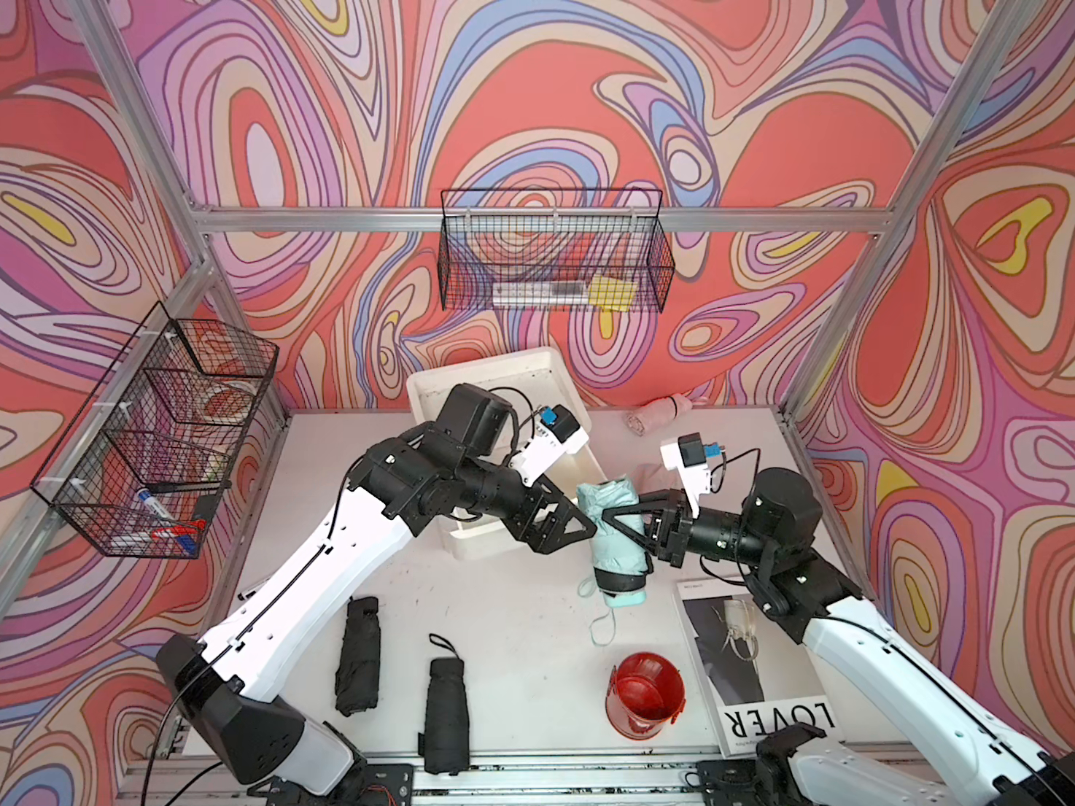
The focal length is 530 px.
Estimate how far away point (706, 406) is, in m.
1.261
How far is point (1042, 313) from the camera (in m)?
0.669
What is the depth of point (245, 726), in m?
0.395
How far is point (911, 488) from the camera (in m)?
0.895
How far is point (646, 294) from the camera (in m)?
0.944
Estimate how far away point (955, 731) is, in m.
0.431
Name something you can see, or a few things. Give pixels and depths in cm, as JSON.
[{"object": "red metal bucket", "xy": [646, 691], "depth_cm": 82.1}]
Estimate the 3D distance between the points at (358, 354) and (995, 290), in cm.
108.2
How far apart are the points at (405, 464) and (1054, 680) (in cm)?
83.1
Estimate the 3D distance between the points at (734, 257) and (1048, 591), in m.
0.682
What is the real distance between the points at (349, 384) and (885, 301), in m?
1.078
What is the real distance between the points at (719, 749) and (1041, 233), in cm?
80.5
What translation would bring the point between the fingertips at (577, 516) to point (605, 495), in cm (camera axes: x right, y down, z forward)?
3.2, -2.7, -2.0
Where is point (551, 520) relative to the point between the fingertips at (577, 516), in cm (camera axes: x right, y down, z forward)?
-3.8, -0.5, -9.0
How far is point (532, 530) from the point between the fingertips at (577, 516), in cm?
10.1
